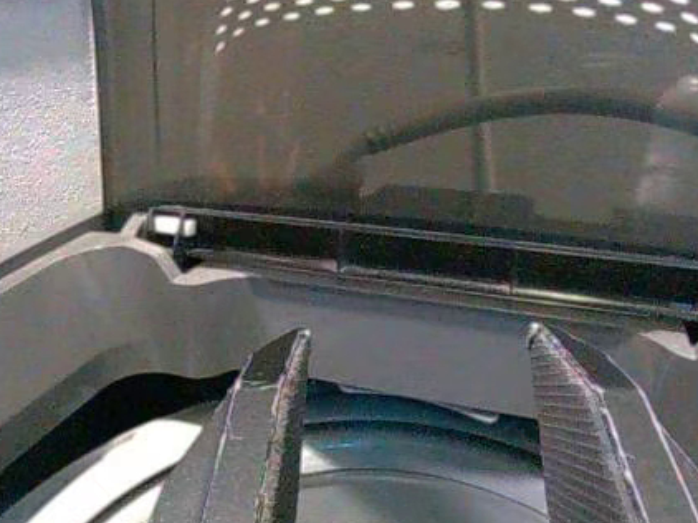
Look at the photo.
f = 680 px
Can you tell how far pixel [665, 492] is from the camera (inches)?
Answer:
~2.8 in.
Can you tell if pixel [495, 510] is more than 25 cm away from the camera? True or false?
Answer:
True.
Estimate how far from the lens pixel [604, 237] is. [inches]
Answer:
~13.7 in.
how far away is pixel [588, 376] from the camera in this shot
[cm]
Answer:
~8.9 cm.
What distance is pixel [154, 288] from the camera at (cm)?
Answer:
~40.2 cm.
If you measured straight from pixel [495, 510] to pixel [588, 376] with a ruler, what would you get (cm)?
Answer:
~39.2 cm.
